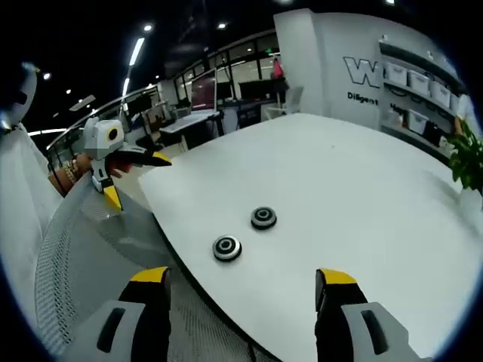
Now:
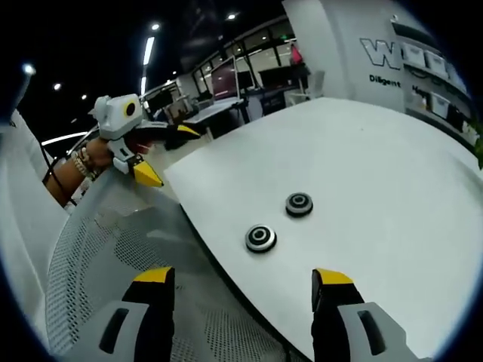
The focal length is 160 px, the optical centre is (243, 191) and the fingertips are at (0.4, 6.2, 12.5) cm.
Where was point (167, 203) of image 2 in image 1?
[140, 211]
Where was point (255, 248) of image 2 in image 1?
[222, 257]
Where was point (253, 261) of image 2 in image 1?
[221, 269]
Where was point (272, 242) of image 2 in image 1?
[238, 252]
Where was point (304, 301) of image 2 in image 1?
[274, 304]
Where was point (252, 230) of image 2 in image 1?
[219, 240]
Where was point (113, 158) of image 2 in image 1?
[92, 176]
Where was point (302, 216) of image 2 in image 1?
[266, 229]
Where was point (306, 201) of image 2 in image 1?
[270, 215]
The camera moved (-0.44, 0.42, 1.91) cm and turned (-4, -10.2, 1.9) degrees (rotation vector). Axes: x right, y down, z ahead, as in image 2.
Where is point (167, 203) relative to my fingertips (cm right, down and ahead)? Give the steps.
In image 1: (140, 211)
Lens distortion: too large to triangulate
Depth ≈ 31.5 cm
Right of the camera ≈ -16.3 cm
Down from the camera ≈ 2.6 cm
Offset = (right, down, depth) - fingertips = (-16.3, 2.6, 31.5) - (0.4, 6.2, 12.5) = (-16.7, -3.6, 19.0) cm
Between the fingers? no
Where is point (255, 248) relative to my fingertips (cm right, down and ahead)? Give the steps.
In image 1: (222, 257)
Lens distortion: small
With the camera's turn undone = (222, 257) rotated by (4, 10.2, -1.9) degrees = (253, 244)
Shift in y = 244 - 248 = -4 px, too small to triangulate
Depth ≈ 20.4 cm
Right of the camera ≈ 1.6 cm
Down from the camera ≈ 7.7 cm
Offset = (right, down, depth) - fingertips = (1.6, 7.7, 20.4) - (0.4, 6.2, 12.5) = (1.2, 1.5, 7.9) cm
Between the fingers? no
